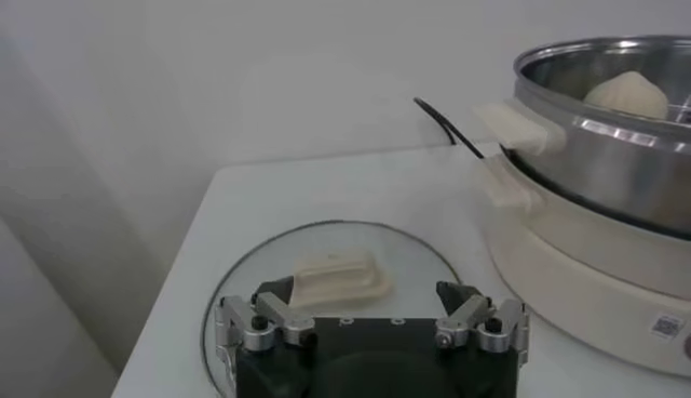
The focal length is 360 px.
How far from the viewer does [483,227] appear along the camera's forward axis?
480 millimetres

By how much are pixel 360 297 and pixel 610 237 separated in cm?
23.3

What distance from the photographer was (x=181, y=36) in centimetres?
53.6

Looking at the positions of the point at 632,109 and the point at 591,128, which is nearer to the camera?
the point at 591,128

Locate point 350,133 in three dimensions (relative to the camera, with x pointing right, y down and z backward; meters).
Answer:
(0.005, -0.121, -0.644)

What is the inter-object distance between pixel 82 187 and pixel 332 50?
1.699 ft

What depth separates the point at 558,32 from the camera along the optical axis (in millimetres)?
582

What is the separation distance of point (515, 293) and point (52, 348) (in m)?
0.713

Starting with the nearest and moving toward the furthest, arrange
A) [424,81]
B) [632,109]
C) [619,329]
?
[619,329], [632,109], [424,81]

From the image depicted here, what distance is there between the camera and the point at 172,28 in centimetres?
52.9

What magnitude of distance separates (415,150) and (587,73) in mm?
307

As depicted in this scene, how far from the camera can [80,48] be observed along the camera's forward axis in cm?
53.0

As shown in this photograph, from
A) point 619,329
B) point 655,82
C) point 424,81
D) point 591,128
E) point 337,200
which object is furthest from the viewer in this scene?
point 424,81

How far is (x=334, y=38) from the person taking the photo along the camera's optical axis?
1.833 feet

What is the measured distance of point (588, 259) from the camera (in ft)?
0.955

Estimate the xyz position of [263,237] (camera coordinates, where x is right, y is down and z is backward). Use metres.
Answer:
(-0.113, 0.050, -0.481)

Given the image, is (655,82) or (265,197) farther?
(265,197)

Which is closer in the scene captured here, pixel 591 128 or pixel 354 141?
pixel 591 128

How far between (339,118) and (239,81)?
17.7 cm

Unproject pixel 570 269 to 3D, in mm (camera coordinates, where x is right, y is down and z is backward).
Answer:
(194, 60, -306)

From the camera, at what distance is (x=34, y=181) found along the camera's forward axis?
633 millimetres

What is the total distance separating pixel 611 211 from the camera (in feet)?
0.856

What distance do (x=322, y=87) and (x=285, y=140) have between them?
11.5 cm
